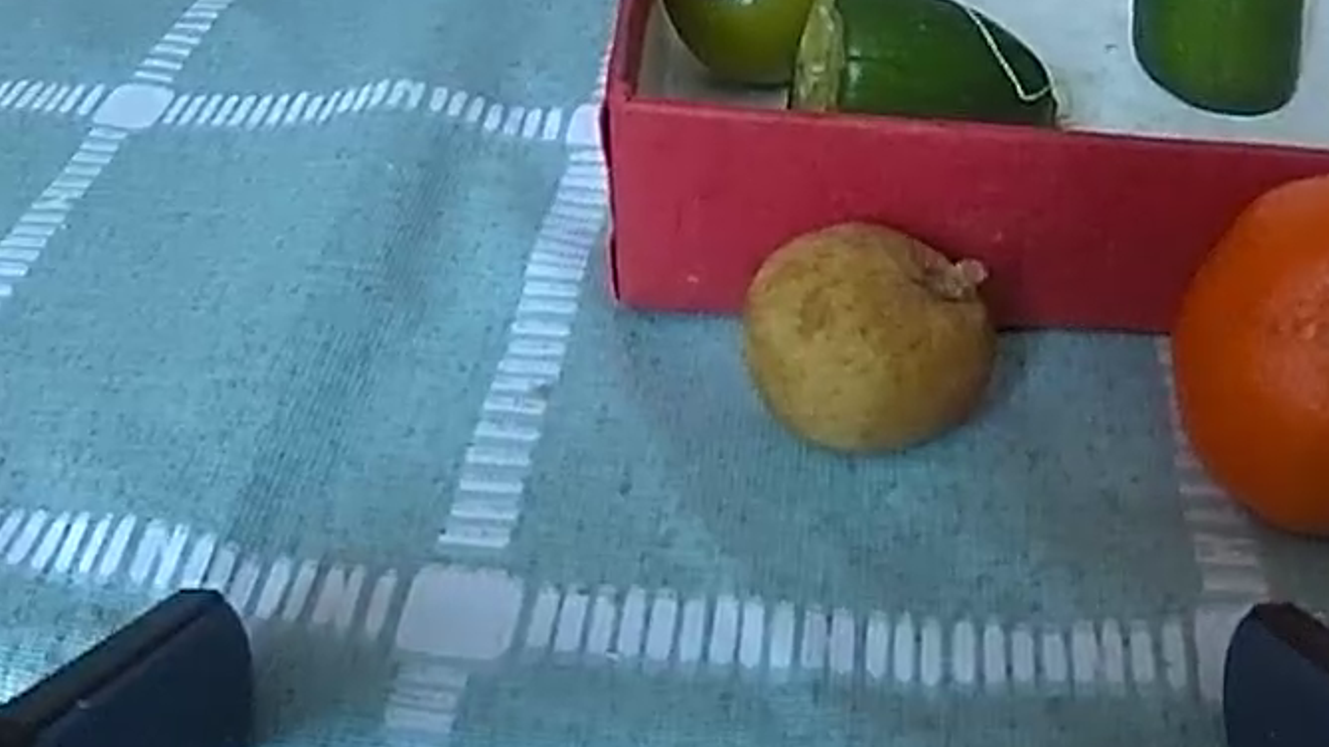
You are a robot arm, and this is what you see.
Does the width of the yellowish fruit seen at (873, 346) fall short of 1.9 in? (Y/N)

Y

Holding the camera still, in which sideways direction must the yellowish fruit seen at (873, 346) be moved to be centred in the image?

Left

